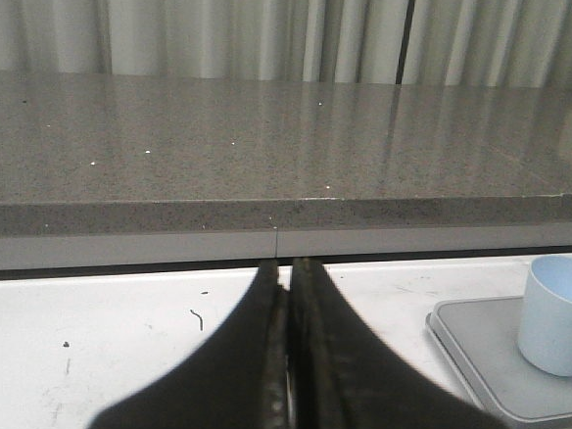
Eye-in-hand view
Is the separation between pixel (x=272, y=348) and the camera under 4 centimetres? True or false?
False
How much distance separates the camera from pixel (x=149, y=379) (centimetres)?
Roughly 44.5 centimetres
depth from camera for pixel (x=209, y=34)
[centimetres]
Roughly 108.9 centimetres
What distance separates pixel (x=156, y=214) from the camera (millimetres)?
Roughly 551 millimetres
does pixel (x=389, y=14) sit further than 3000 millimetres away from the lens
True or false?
False
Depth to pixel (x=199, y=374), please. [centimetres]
Roughly 7.2 centimetres
